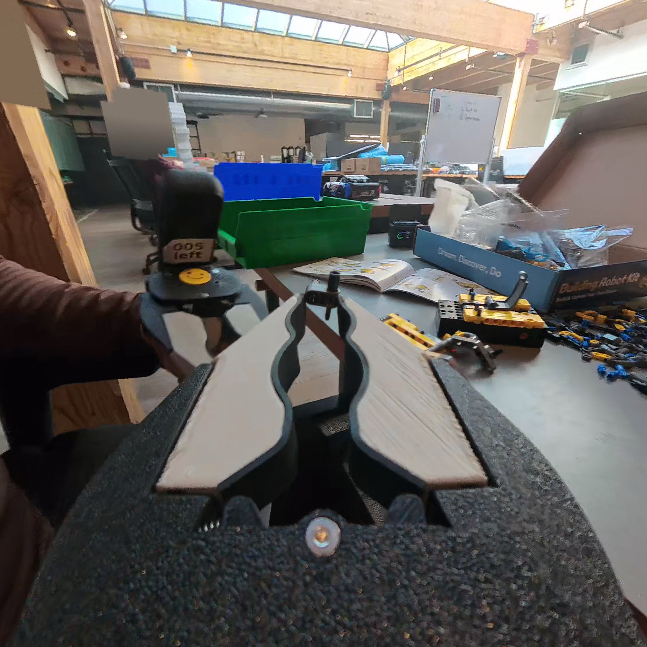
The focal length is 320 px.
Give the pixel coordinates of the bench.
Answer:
(563, 466)

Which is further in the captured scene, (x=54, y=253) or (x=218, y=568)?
(x=54, y=253)

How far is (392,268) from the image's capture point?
540 mm

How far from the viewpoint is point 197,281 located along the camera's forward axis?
10.90 inches

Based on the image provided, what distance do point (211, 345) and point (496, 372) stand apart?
0.26 meters

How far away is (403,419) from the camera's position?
7.7 cm

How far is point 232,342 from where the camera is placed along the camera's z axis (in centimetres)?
24.9

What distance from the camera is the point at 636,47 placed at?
16.506 feet

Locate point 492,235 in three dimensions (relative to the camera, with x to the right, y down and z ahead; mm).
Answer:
(271, -141, 516)

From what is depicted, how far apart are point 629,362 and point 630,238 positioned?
1.128ft

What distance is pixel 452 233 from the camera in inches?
21.24

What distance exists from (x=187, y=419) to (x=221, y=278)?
0.756ft

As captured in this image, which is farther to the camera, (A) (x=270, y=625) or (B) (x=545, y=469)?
(B) (x=545, y=469)

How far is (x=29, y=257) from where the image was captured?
0.68 m

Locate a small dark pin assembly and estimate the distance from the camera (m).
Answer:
(326, 294), 0.140 m

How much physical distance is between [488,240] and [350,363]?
1.679ft

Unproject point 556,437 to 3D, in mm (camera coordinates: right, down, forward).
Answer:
(164, 80, 222)

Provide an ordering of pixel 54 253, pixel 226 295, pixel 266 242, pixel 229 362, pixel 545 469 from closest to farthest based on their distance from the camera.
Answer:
pixel 545 469 → pixel 229 362 → pixel 226 295 → pixel 266 242 → pixel 54 253

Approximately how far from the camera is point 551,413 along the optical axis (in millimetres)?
245
